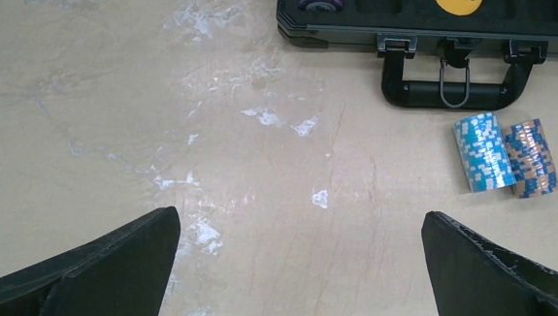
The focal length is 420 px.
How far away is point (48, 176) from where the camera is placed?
0.408m

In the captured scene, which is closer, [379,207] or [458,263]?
[458,263]

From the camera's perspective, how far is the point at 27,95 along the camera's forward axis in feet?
1.371

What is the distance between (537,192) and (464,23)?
16.4cm

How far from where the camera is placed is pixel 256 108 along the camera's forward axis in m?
0.408

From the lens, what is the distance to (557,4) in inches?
14.34

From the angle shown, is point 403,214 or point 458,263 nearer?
point 458,263

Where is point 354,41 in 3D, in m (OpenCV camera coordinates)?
(0.071, -0.109, 0.382)

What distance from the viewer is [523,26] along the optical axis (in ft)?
1.146

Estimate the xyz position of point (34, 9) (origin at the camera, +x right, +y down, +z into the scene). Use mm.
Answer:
(-237, -146, 428)

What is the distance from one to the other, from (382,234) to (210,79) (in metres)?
0.222

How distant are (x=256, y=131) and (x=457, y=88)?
0.194 metres

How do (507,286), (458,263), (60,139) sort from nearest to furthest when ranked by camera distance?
(507,286) < (458,263) < (60,139)

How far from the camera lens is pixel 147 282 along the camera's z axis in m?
0.125

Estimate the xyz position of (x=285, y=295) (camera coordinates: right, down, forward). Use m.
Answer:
(0.007, 0.126, 0.387)

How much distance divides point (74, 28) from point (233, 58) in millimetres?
158

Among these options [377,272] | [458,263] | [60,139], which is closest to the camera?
[458,263]

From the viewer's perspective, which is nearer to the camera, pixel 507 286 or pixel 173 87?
pixel 507 286

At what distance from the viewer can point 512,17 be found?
0.355 metres

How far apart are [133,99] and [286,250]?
0.205 meters

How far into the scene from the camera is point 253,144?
1.325 ft

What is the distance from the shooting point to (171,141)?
40.7 cm

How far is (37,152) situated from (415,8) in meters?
0.376
